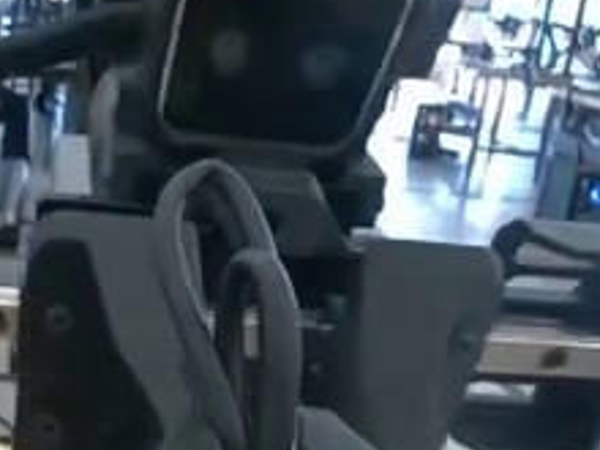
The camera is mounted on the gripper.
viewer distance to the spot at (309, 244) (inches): 7.1
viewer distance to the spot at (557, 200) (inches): 213.6
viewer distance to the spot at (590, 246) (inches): 7.6
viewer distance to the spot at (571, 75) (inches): 213.6
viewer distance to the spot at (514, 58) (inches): 221.5
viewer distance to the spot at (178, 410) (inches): 5.4
